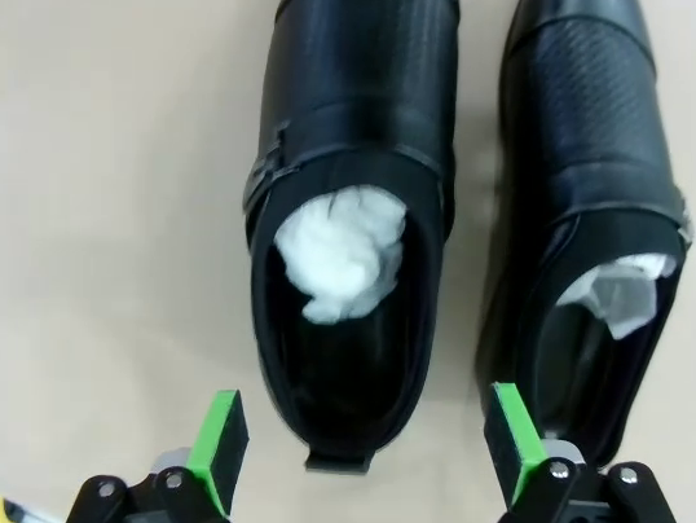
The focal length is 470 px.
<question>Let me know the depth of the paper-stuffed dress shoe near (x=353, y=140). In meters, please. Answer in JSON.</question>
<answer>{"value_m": 0.155}</answer>
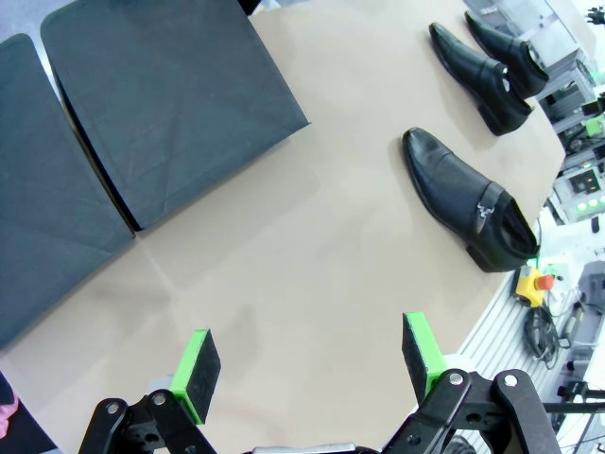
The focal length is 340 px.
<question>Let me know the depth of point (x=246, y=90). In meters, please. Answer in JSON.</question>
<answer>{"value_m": 0.334}</answer>
